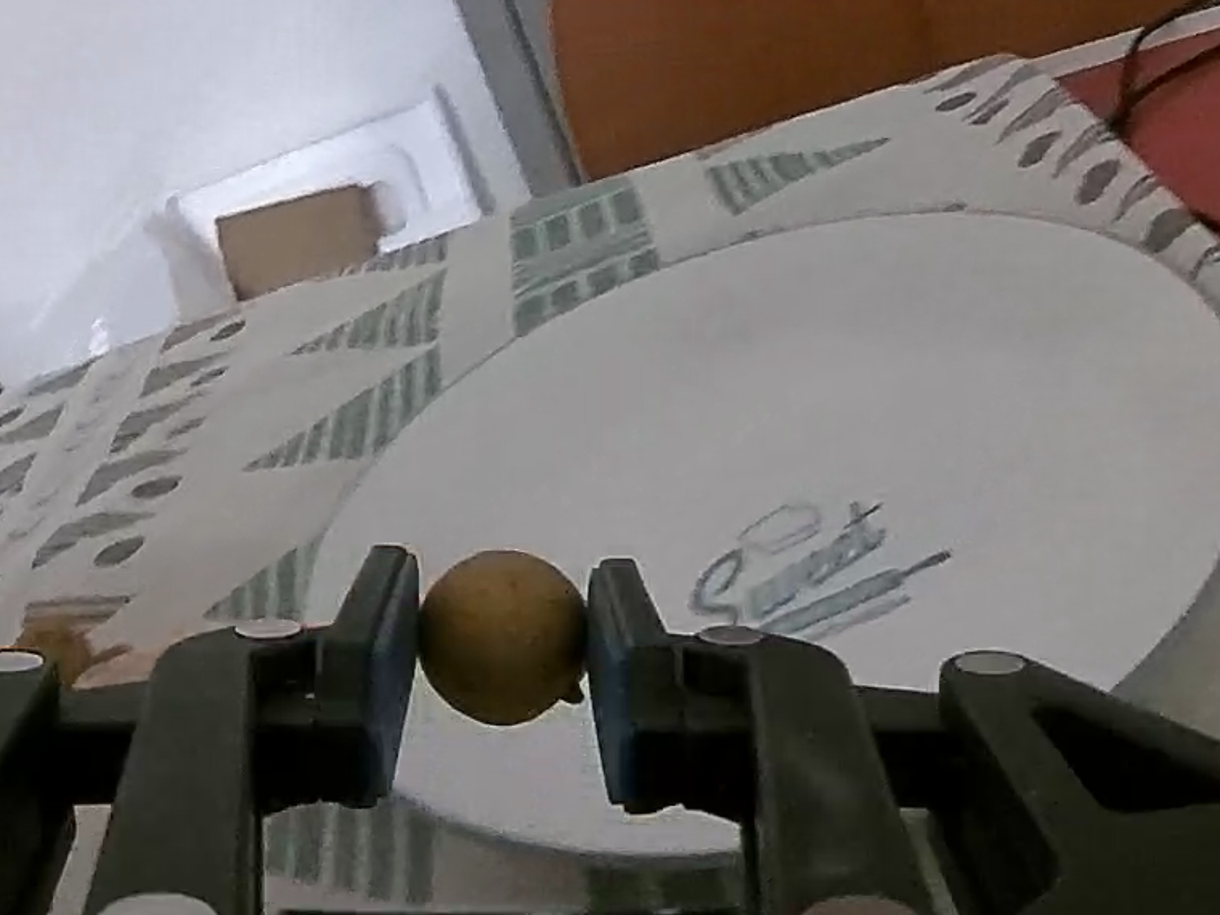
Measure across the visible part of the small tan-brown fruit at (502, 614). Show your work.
Physical size ≈ 1.9 cm
Edge pixels: (502, 551), (502, 726)
Size in the image = 726 - 551 = 175 px
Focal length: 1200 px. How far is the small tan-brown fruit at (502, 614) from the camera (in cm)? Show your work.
Distance from the camera = focal length · physical size / size in the image = 1200 · 1.9 / 175 = 13.0 cm
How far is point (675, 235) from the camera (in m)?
0.436
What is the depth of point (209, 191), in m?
1.789
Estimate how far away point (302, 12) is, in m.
1.684
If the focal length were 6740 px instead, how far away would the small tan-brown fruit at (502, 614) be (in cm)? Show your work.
Distance from the camera = focal length · physical size / size in the image = 6740 · 1.9 / 175 = 73.2 cm
